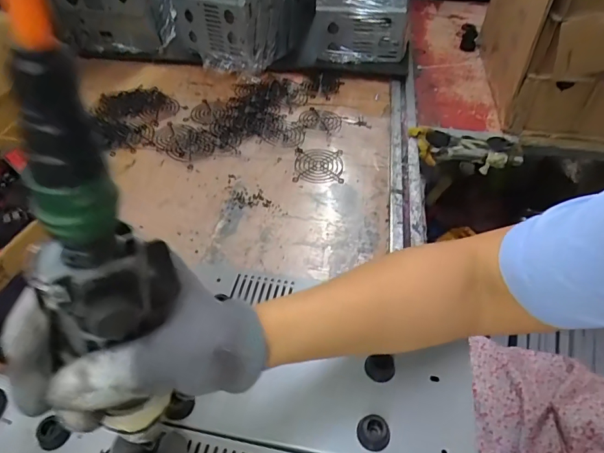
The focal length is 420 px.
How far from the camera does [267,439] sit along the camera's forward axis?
1.040 feet

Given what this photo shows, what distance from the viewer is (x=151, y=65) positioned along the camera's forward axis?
0.717 meters

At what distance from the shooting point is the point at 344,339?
28.5 centimetres

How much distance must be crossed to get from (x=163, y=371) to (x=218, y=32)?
2.018 ft

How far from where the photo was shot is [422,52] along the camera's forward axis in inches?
30.27

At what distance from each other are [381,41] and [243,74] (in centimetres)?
23.7

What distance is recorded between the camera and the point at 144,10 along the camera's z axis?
659 mm

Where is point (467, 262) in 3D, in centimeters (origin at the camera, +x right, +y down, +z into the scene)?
(12.1, 2.6, 30.1)

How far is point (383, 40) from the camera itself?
688mm

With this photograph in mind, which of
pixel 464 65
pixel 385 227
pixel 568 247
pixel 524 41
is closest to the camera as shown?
pixel 568 247

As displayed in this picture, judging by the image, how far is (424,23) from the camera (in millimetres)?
815

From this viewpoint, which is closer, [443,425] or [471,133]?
[443,425]

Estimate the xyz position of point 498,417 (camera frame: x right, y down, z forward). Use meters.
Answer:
(0.215, 0.209, 0.454)

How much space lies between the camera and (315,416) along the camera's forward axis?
1.076 feet

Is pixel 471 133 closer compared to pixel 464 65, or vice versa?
pixel 471 133

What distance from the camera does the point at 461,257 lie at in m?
0.305

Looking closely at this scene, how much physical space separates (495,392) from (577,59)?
1.375ft

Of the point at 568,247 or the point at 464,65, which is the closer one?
the point at 568,247

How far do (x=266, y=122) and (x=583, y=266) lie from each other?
459 millimetres

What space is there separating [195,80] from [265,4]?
163mm

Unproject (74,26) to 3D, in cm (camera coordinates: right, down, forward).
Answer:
(-38.1, -33.5, 69.9)

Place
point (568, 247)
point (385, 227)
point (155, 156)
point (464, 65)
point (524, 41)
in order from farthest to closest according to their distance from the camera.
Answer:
1. point (464, 65)
2. point (524, 41)
3. point (155, 156)
4. point (385, 227)
5. point (568, 247)

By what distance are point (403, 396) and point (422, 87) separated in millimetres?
541
